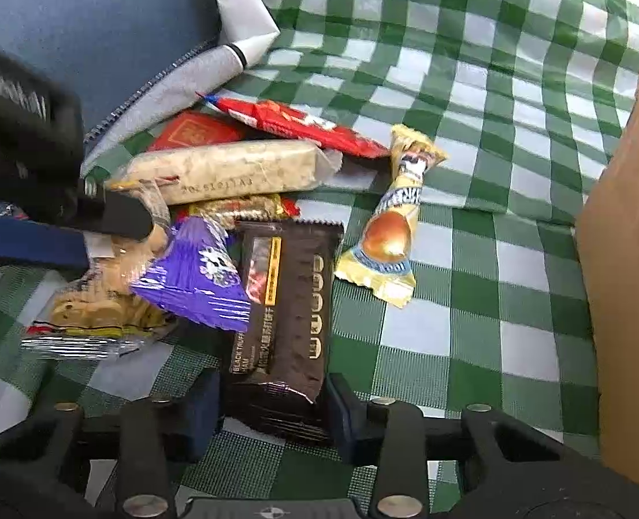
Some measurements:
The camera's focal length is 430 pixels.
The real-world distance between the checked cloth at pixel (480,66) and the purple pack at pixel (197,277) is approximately sixteen inches.
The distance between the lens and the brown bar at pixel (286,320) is six inches.
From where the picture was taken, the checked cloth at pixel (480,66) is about sixteen inches away.
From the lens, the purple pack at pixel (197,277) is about six inches away.
